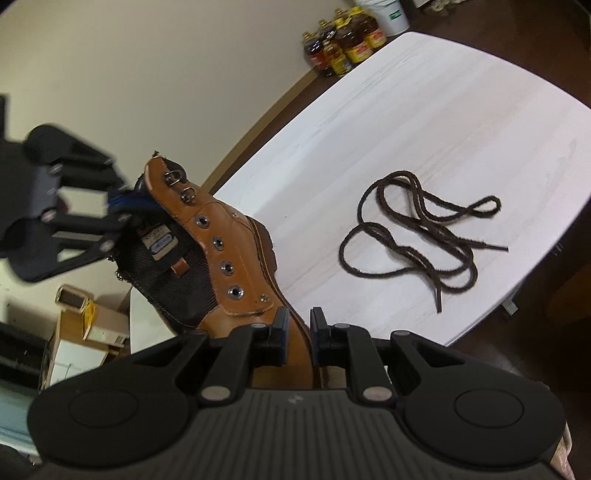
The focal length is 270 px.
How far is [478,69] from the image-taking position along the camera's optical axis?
0.774 ft

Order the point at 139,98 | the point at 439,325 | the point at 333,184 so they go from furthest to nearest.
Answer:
1. the point at 139,98
2. the point at 333,184
3. the point at 439,325

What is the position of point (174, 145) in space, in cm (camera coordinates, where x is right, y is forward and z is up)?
(-72.2, 145.2, 61.3)

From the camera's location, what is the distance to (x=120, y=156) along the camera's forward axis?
131.8 cm

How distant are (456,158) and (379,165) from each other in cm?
8.5

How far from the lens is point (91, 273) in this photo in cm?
164.1

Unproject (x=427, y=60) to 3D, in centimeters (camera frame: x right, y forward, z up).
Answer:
(18.8, 29.3, 26.9)

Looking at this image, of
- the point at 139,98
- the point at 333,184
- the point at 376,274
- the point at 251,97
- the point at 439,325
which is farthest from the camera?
the point at 251,97

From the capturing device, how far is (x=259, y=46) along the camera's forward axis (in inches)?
50.40

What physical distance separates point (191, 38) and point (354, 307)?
62.19 inches

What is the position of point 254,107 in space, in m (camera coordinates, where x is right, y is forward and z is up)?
(-0.253, 1.527, 0.865)

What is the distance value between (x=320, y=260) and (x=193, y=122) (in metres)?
1.50

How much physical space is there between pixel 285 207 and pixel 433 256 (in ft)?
0.63

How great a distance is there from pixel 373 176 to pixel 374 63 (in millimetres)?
235

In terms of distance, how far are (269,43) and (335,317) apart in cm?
164.7

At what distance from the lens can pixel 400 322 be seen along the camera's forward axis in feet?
0.68

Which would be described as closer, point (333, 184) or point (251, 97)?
point (333, 184)

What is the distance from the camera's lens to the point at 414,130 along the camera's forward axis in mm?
267

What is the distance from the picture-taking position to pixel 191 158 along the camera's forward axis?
1560 mm

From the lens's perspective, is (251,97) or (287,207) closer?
(287,207)

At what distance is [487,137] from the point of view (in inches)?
8.28

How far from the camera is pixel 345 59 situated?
1.32m

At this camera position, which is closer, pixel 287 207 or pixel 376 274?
pixel 376 274
